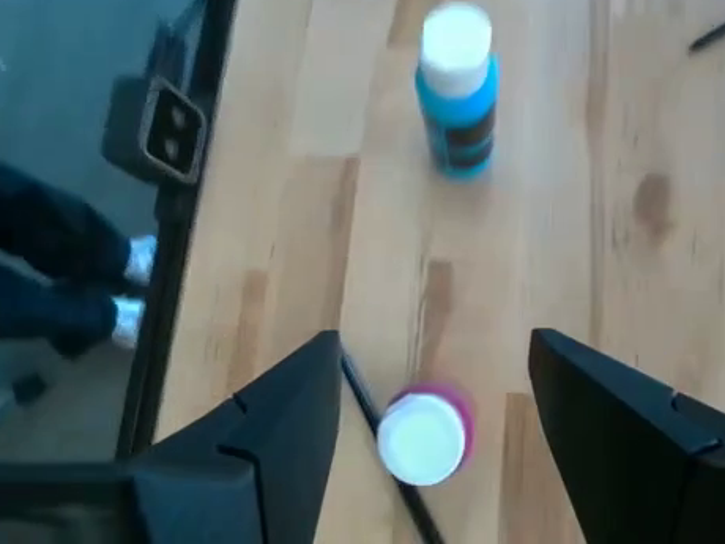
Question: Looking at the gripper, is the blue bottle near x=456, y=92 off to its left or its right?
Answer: right

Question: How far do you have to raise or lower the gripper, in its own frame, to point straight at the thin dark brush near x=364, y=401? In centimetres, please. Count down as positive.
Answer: 10.2

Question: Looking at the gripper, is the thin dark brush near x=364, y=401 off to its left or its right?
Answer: left

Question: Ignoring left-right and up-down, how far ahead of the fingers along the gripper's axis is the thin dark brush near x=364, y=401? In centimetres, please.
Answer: 12.0

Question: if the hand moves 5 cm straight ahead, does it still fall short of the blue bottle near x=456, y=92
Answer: yes

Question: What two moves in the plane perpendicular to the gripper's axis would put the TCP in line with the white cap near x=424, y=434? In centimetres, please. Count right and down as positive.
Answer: (-0.2, 5.1)

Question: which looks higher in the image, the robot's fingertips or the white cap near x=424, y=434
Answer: the robot's fingertips

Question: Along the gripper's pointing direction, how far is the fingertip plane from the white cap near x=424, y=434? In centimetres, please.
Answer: 3.3

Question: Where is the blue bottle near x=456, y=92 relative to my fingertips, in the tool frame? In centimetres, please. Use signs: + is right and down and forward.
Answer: (1.3, -4.7, 11.0)

